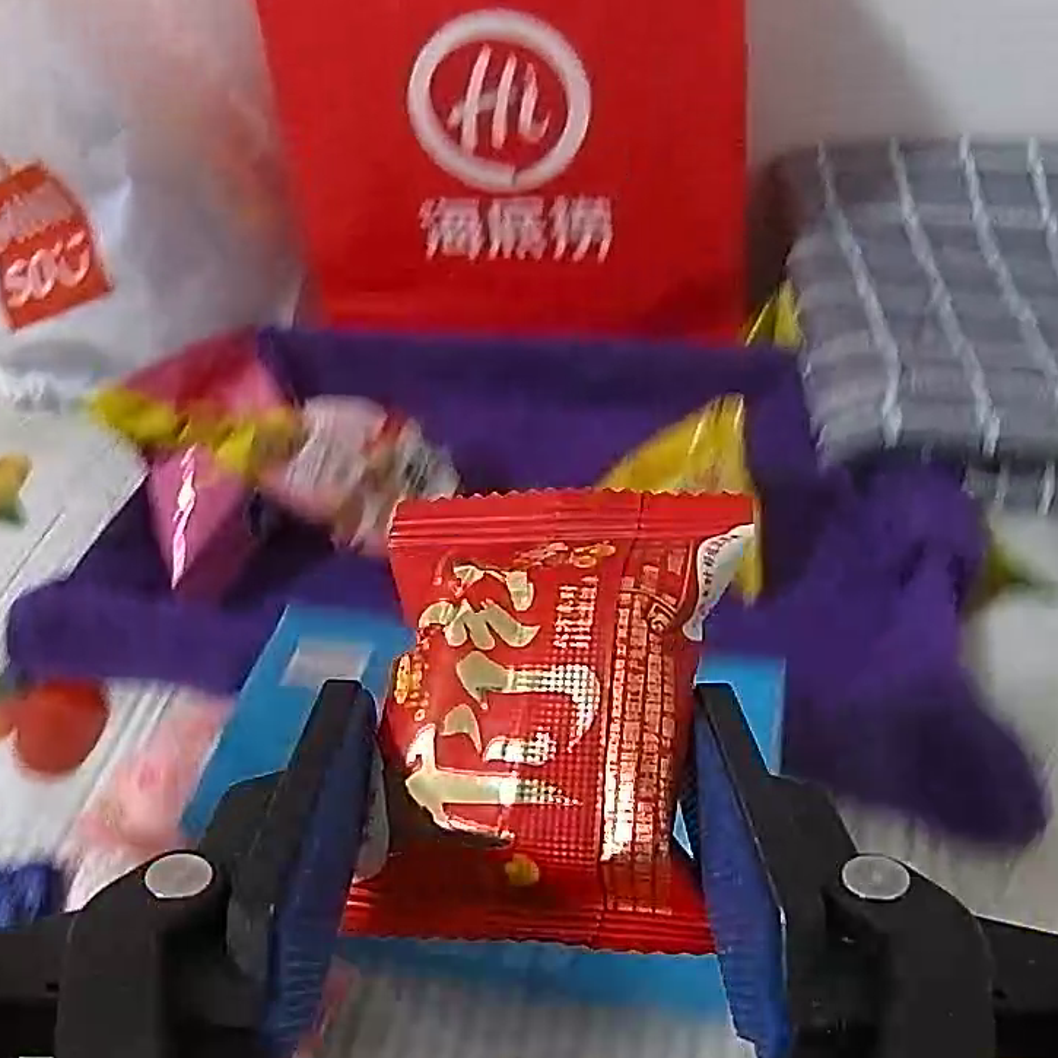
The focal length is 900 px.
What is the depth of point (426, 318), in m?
0.470
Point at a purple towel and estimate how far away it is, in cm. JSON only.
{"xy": [870, 553], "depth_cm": 33.3}
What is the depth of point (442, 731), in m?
0.109
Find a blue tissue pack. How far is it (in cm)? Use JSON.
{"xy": [318, 645], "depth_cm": 26.3}
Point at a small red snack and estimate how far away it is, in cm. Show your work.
Pixel: (537, 705)
Edges: (390, 698), (687, 728)
Apparent size = √((687 − 390)² + (728 − 698)²) = 299 px
Physical size ≈ 3.8 cm
Depth = focal length × physical size / apparent size = 900 × 3.8 / 299 = 11.4 cm
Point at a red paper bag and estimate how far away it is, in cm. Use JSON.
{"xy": [505, 45], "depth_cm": 36.7}
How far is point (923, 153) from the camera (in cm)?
45.9
